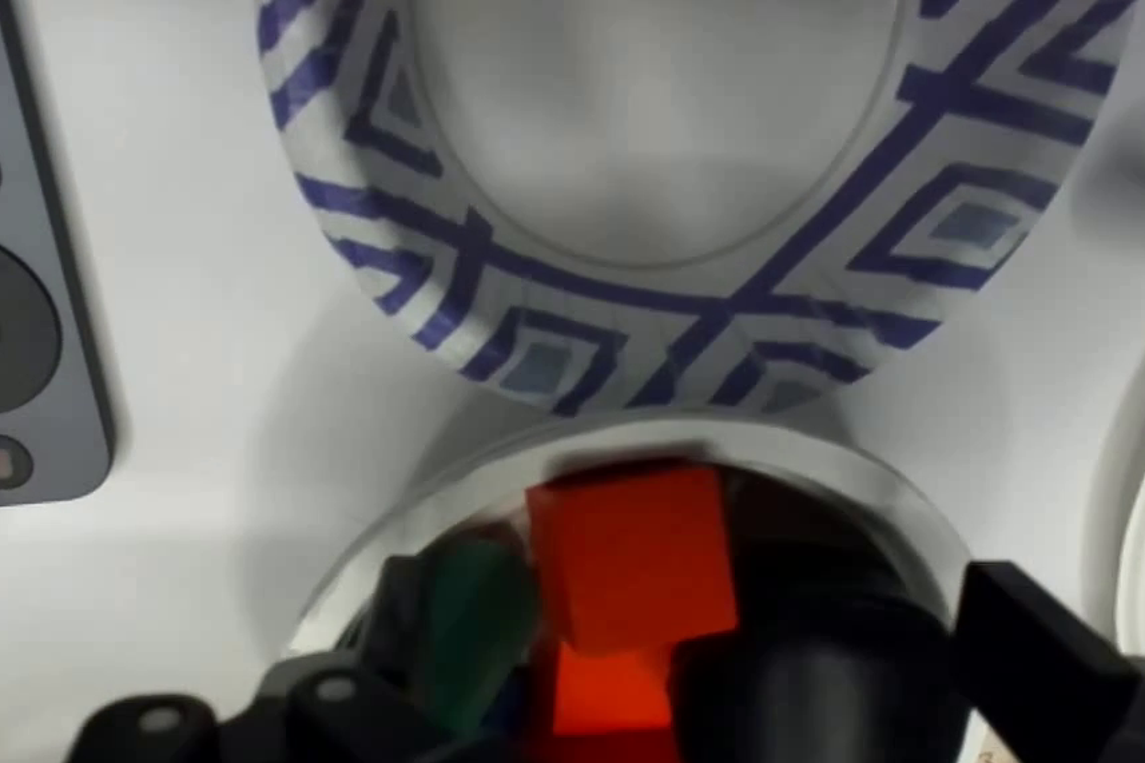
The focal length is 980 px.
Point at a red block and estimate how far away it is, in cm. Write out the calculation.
Location: (627, 525)
Edge pixels: (621, 472), (643, 648)
Span in pixels = sqrt((643 - 621)^2 + (648 - 472)^2) = 177 px
Actual span: about 3.1 cm
Distance from the camera = focal length * actual span / span in pixels = 980 * 3.1 / 177 = 17.2 cm
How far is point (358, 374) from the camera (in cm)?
21.8
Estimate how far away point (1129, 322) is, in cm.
23.9
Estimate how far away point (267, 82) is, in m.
0.158
